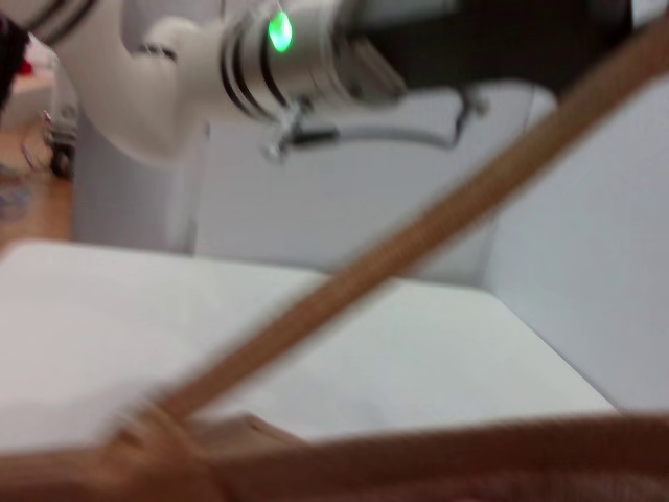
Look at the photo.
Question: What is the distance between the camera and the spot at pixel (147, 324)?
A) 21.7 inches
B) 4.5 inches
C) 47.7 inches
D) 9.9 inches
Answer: A

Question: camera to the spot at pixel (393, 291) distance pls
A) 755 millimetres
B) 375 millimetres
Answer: A

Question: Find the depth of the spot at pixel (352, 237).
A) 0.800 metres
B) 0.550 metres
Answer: A

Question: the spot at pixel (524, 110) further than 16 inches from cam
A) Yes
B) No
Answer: A

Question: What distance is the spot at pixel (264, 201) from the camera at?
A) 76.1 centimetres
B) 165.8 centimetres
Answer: A

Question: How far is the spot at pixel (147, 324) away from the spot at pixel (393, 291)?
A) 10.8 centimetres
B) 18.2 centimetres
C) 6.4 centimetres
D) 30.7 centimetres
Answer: D

